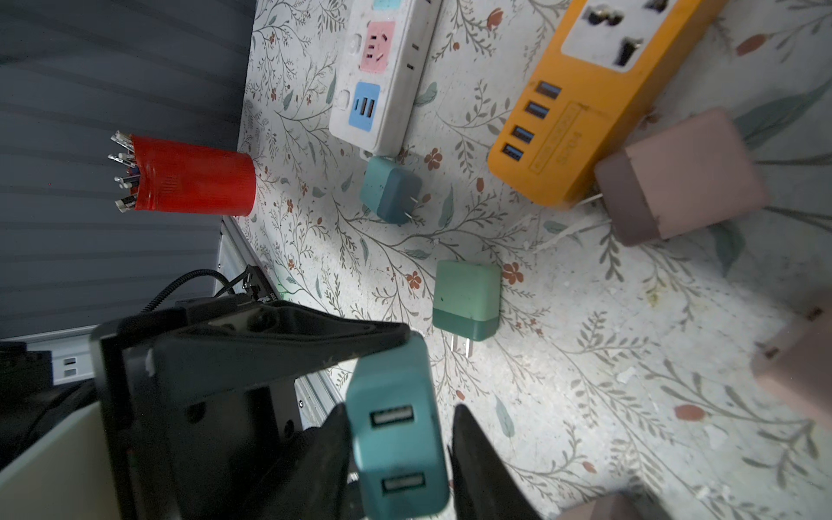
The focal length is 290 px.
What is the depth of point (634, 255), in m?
0.15
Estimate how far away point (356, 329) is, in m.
0.12
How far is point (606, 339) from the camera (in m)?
0.16
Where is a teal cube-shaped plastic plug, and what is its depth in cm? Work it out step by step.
Pixel: (391, 186)
Opposite edges: (363, 182), (416, 200)
Span in the image = sqrt((416 - 363)^2 + (200 - 182)^2) = 56 px
Real span ≈ 4.9 cm
Distance = focal length * real span / span in the image = 290 * 4.9 / 56 = 25.4 cm
